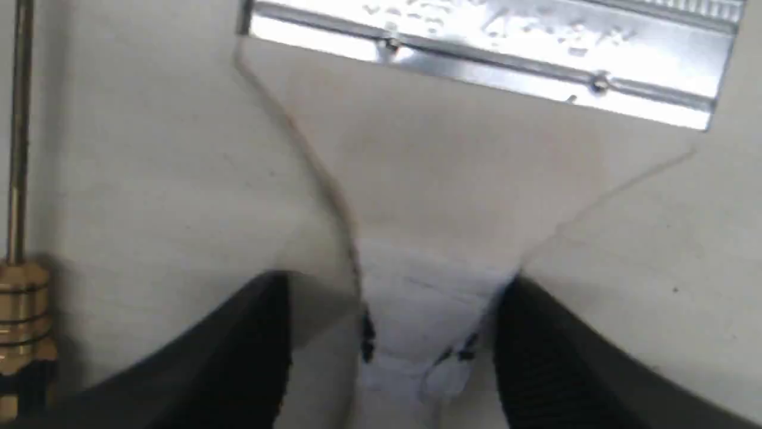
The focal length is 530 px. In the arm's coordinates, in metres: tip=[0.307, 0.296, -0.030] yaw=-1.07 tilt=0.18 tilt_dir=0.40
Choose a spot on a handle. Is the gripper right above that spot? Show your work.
Handle: pixel (425, 316)
Spot straight below the gripper: (391, 318)
Offset right in the image ≈ 0.007 m
Offset up in the image ≈ 0.004 m
Image right, in the arm's axes = (cos(yaw), sin(yaw)) = (cos(-1.07), sin(-1.07)) = (0.480, -0.877)
Image up, in the arm's axes = (-sin(yaw), cos(yaw)) = (0.877, 0.480)
Move = offset right × image right + offset up × image up = 0.007 × (0.480, -0.877) + 0.004 × (0.877, 0.480) = (0.007, -0.004) m
Target = tip + move = (0.307, 0.296) + (0.007, -0.004) = (0.314, 0.292) m
Distance to move = √(0.007² + (-0.004)²) = 0.008 m
Lined up (within 0.02 m)? 0.008 < 0.02, so yes
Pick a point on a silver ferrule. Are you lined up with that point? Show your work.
Silver ferrule: pixel (483, 54)
Spot straight below the gripper: (391, 318)
Offset right in the image ≈ 0.016 m
Offset up in the image ≈ 0.057 m
Image right, in the arm's axes = (cos(yaw), sin(yaw)) = (cos(-1.07), sin(-1.07)) = (0.480, -0.877)
Image up, in the arm's axes = (-sin(yaw), cos(yaw)) = (0.877, 0.480)
Move = offset right × image right + offset up × image up = 0.016 × (0.480, -0.877) + 0.057 × (0.877, 0.480) = (0.058, 0.013) m
Target = tip + move = (0.307, 0.296) + (0.058, 0.013) = (0.365, 0.309) m
Distance to move = √(0.058² + 0.013²) = 0.059 m
Lined up (within 0.02 m)? 0.059 ≥ 0.02, so no
